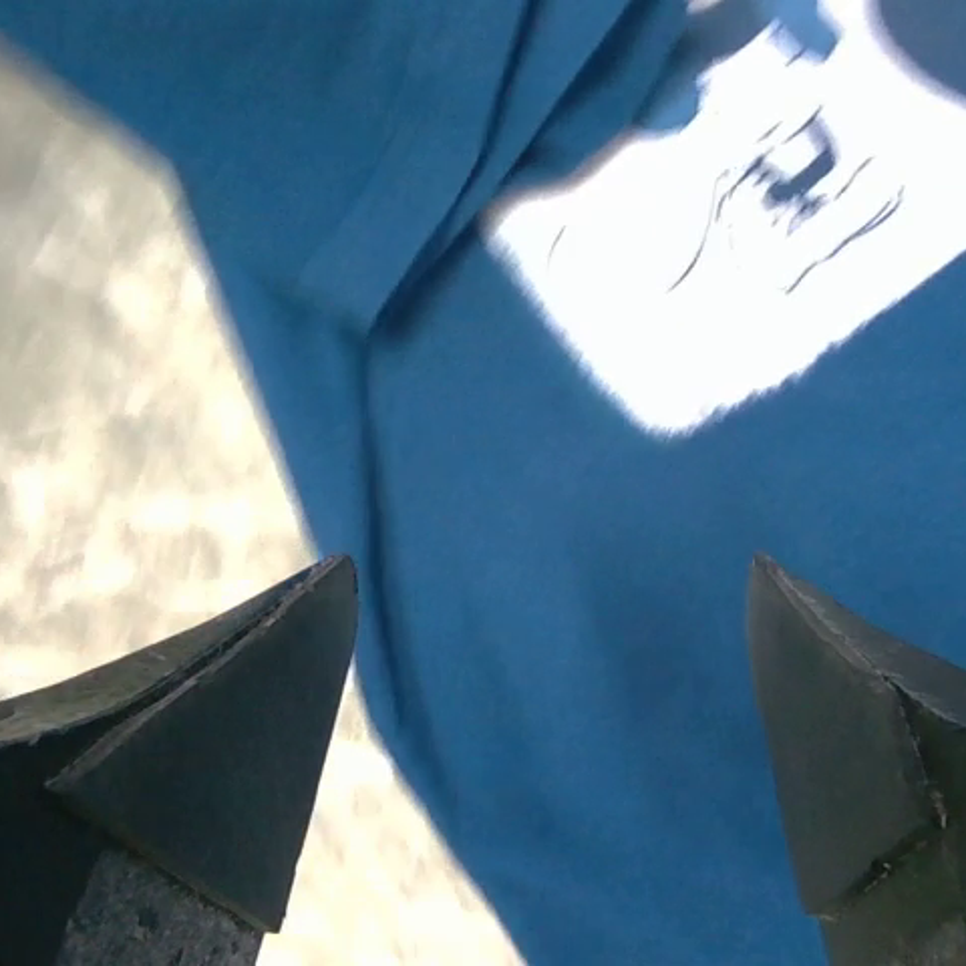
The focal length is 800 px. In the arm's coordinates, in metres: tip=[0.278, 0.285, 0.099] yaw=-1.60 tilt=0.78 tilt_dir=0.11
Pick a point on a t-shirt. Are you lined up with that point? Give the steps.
T-shirt: pixel (822, 286)
Spot straight below the gripper: (601, 512)
Offset right in the picture ~ 0.061 m
Offset up in the picture ~ 0.064 m
Picture right, in the arm's axes = (cos(yaw), sin(yaw)) = (cos(-1.60), sin(-1.60)) = (-0.029, -1.000)
Picture up, in the arm's axes = (-sin(yaw), cos(yaw)) = (1.000, -0.029)
Move = offset right * picture right + offset up * picture up = 0.061 * (-0.029, -1.000) + 0.064 * (1.000, -0.029) = (0.062, -0.063) m
New position = tip + move = (0.278, 0.285) + (0.062, -0.063) = (0.340, 0.222) m
Distance to move = sqrt(0.062**2 + (-0.063)**2) = 0.088 m
Lined up (within 0.02 m)? 0.088 >= 0.02, so no
